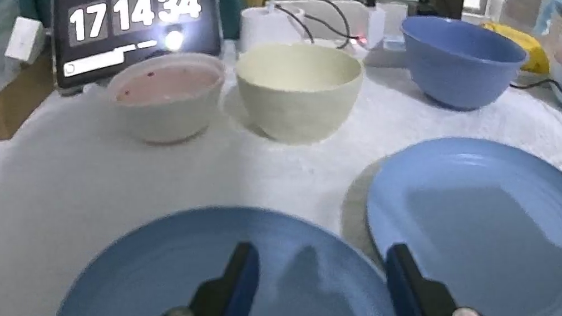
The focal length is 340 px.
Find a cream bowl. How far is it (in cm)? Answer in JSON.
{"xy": [297, 98], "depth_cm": 26.3}
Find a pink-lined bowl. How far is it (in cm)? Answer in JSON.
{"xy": [166, 103], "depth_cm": 25.5}
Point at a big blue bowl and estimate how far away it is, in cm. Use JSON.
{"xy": [461, 62], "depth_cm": 31.4}
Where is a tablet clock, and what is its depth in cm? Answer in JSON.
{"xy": [136, 23], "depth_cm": 38.7}
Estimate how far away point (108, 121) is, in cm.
32.9
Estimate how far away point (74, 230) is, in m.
0.211
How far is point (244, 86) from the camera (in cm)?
27.5
